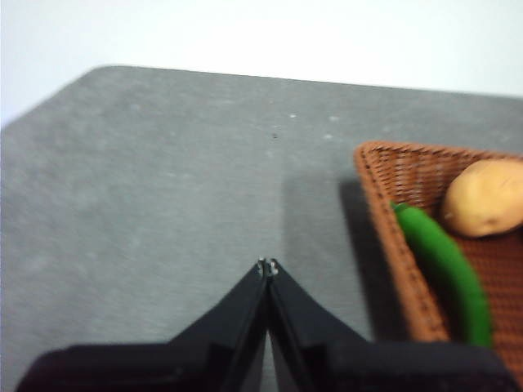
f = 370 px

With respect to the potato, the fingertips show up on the left side of the frame.
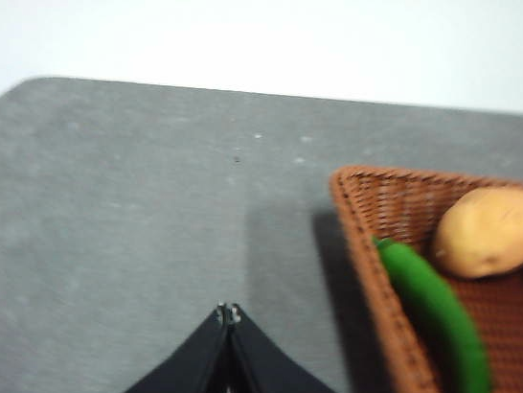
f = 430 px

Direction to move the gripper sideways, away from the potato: left.
